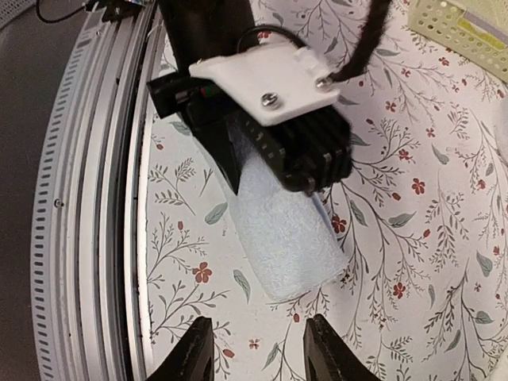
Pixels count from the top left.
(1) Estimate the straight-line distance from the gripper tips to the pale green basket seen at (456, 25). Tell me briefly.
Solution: Roughly 39.8 centimeters.
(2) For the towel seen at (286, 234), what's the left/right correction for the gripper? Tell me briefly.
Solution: Approximately 2.0 centimeters right.
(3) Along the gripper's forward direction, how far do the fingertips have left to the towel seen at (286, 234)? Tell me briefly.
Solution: Close to 8.8 centimeters.
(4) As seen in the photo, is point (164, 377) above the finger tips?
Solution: No.
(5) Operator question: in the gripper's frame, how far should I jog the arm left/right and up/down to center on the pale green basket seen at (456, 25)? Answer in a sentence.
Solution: It's 26.1 centimeters right and 17.7 centimeters up in the gripper's frame.
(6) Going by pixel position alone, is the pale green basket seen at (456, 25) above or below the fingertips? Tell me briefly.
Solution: The pale green basket seen at (456, 25) appears above the fingertips in the photo.
